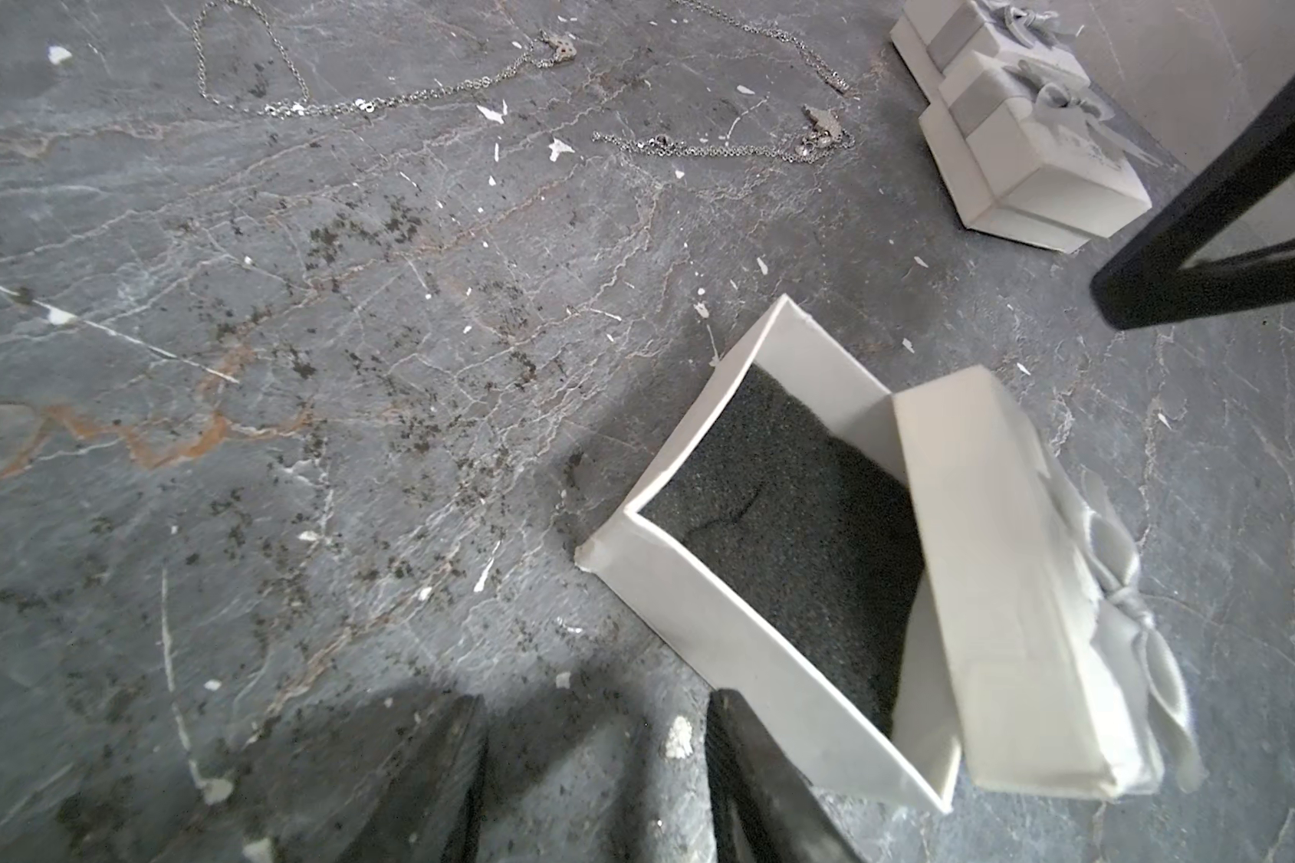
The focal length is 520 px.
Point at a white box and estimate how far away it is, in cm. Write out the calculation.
Location: (1050, 174)
Endpoints: (940, 88), (1123, 225)
Size in pixels = sqrt((1123 - 940)^2 + (225 - 88)^2) = 229 px
Actual size: about 10.2 cm
Depth = focal length * actual size / size in pixels = 520 * 10.2 / 229 = 23.2 cm
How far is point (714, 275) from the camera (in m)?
0.173
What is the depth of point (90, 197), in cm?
11.9
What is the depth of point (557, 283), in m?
0.151
